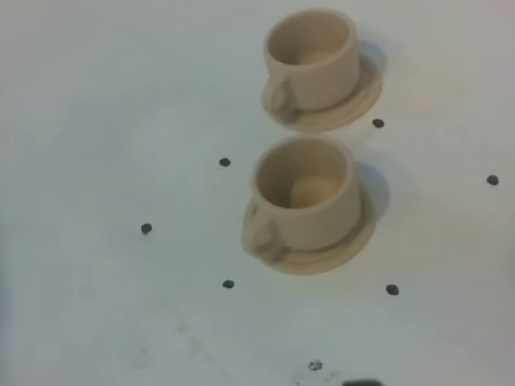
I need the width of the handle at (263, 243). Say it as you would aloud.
Three centimetres.
